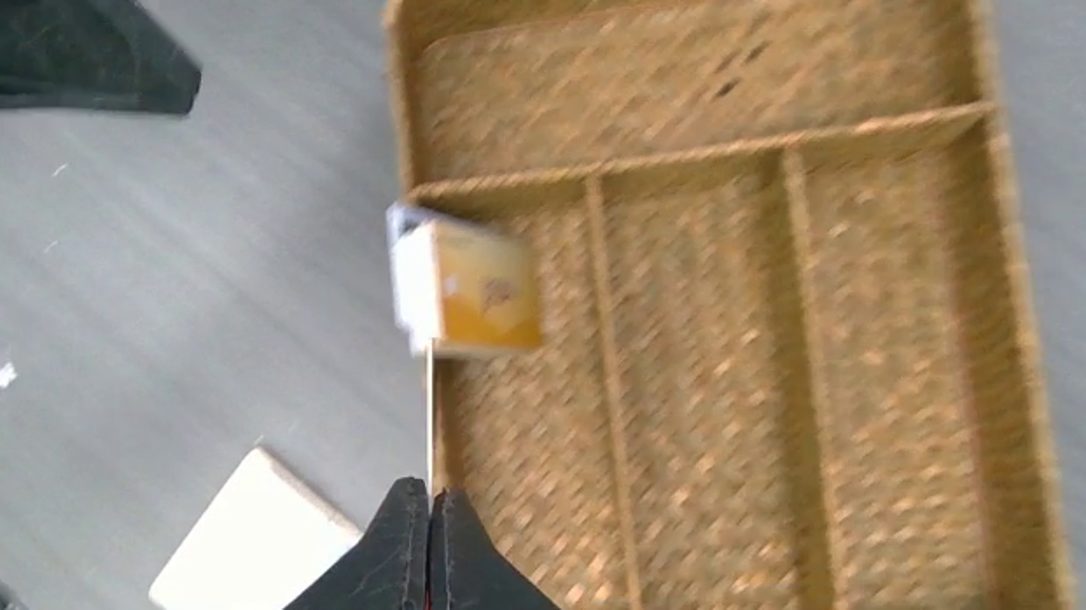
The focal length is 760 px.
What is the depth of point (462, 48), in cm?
40.5
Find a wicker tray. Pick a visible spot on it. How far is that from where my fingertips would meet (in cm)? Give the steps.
Where the fingertips would meet: at (430, 496), depth ~ 14.9 cm
Wicker tray: at (754, 455), depth ~ 38.0 cm
Ahead = object depth - fingertip depth = 38.0 - 14.9 = 23.1 cm
Right of the fingertips ~ 15.8 cm
Down from the fingertips ~ 0.6 cm
Distance = sqrt(ahead**2 + right**2 + down**2) = sqrt(23.1**2 + 15.8**2 + 0.6**2) = 28.0 cm
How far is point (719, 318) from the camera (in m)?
0.384
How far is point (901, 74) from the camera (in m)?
0.370
